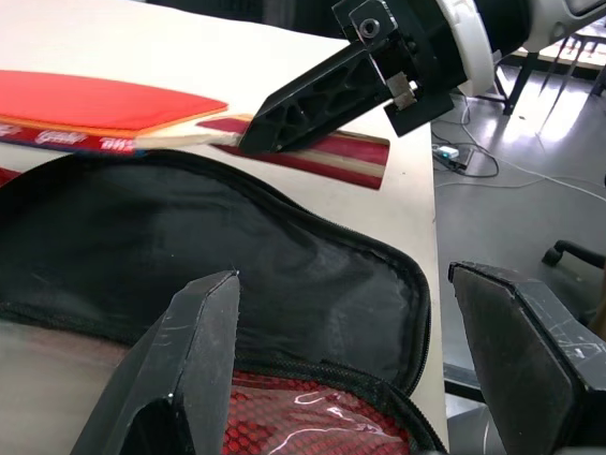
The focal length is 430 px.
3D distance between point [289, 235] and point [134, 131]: 11.2 centimeters
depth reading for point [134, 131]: 18.2 centimeters
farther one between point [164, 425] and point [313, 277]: point [313, 277]
